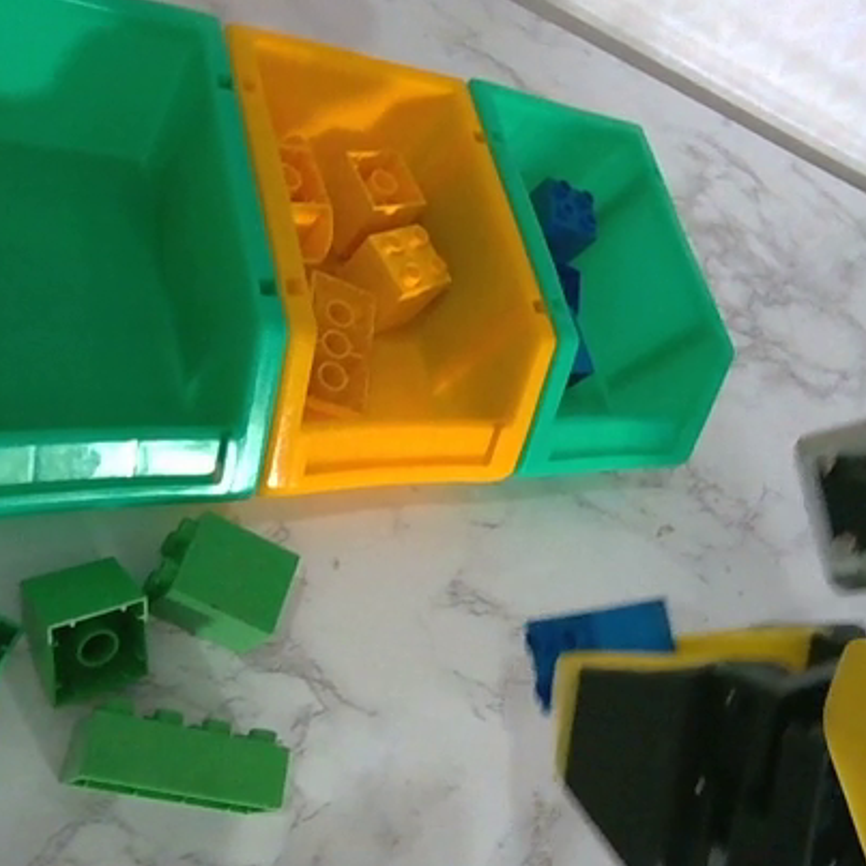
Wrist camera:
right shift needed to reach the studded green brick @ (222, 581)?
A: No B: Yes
A
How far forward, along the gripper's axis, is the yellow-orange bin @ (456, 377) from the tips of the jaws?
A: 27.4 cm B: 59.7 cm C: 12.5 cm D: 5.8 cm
A
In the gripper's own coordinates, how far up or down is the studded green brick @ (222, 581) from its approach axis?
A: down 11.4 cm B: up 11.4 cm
A
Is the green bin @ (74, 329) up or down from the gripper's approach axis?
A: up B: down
B
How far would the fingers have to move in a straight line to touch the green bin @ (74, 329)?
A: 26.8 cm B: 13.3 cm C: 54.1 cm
A
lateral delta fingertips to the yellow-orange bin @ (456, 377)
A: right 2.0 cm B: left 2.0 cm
A
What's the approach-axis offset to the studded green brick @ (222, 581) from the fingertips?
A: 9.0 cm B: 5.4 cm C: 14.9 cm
C
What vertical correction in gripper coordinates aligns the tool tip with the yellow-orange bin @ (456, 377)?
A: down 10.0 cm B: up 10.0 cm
A
